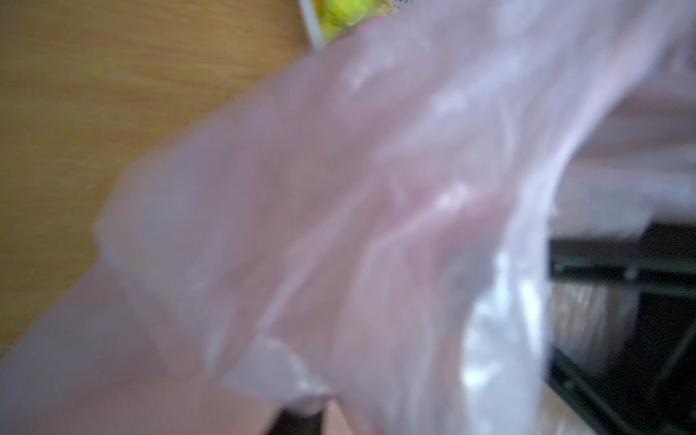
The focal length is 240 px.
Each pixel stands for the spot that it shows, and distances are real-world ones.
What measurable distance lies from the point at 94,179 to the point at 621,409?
0.38 metres

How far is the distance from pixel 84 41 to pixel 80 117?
0.10m

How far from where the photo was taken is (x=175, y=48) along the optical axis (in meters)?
0.31

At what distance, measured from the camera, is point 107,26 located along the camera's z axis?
0.936 ft

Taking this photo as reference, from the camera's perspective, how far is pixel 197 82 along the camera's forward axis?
0.30 metres

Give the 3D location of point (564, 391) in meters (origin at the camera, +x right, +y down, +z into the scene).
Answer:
(0.066, 0.052, 0.079)

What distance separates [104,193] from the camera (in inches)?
9.12

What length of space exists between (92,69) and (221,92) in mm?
122

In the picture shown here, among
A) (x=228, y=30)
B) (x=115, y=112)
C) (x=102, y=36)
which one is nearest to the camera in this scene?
(x=115, y=112)

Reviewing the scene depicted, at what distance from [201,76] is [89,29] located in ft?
0.38

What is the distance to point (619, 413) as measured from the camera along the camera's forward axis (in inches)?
2.77

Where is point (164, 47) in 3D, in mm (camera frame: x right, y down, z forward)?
(-241, -201, 302)

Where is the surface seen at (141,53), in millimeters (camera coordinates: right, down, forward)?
(-258, -186, 290)

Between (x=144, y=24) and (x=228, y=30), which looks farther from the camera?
(x=228, y=30)

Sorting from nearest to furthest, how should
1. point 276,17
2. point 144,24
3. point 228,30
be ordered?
1. point 144,24
2. point 228,30
3. point 276,17

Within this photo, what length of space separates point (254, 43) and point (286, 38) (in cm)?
5.3

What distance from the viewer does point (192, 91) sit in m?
0.30

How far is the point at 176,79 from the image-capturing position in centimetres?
29.4

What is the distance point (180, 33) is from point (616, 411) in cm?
48.2

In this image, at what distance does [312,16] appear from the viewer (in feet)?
0.86

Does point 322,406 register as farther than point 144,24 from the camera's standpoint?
No

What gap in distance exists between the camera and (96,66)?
26.6cm
